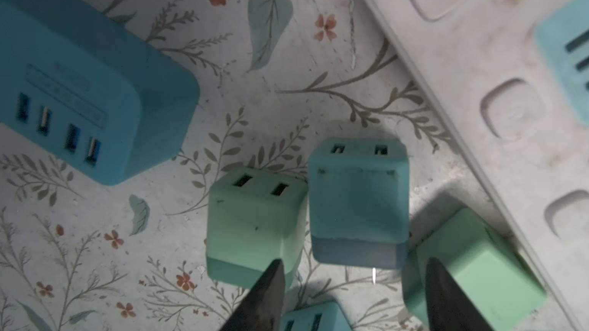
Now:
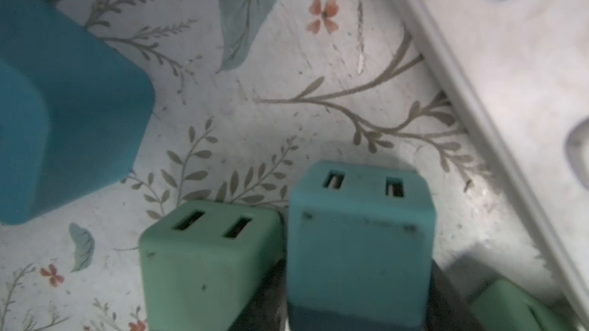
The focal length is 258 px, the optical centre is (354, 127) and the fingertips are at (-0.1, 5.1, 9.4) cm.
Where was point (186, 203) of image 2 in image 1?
[229, 171]
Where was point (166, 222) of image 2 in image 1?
[226, 181]
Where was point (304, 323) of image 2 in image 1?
[323, 250]
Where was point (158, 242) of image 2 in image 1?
[224, 193]
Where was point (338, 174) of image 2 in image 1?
[340, 146]
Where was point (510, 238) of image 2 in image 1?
[469, 187]
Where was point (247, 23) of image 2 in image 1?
[269, 35]
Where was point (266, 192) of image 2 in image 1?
[286, 161]
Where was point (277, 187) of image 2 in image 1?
[294, 157]
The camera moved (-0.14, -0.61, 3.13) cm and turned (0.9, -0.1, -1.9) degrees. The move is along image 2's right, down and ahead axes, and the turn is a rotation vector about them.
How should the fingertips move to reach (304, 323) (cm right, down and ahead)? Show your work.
In image 1: (323, 250)
Lens distortion: small
Corrected for the turn = (323, 250) rotated by (-0.9, 0.1, 1.9) degrees = (319, 254)
Shift in y = 254 - 323 = -69 px
Pixels from centre = 254 - 127 = 127 px
Depth = (focal length · move down - pixels from centre · move ahead) / shift = (258 · (-0.61) - 127 · 3.13) / (-69) = (-157.38 - 397.51) / (-69) = -554.89 / (-69) = 8.0 cm
Right of the camera ≈ -1.6 cm
Down from the camera ≈ 5.8 cm
Offset = (right, down, depth) - fingertips = (-1.6, 5.8, 8.0) - (-0.1, 5.1, 9.4) = (-1.5, 0.7, -1.4) cm
Between the fingers? yes
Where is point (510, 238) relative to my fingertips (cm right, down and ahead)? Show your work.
In image 1: (469, 187)
Lens distortion: small
Corrected for the turn = (469, 187) rotated by (-0.9, 0.1, 1.9) degrees = (468, 195)
Shift in y = 195 - 238 = -43 px
Pixels from centre = 195 - 127 = 68 px
Depth = (focal length · move down - pixels from centre · move ahead) / shift = (258 · (-0.61) - 68 · 3.13) / (-43) = (-157.38 - 212.84) / (-43) = -370.22 / (-43) = 8.6 cm
Right of the camera ≈ 5.2 cm
Down from the camera ≈ 3.5 cm
Offset = (right, down, depth) - fingertips = (5.2, 3.5, 8.6) - (-0.1, 5.1, 9.4) = (5.3, -1.6, -0.8) cm
Between the fingers? no
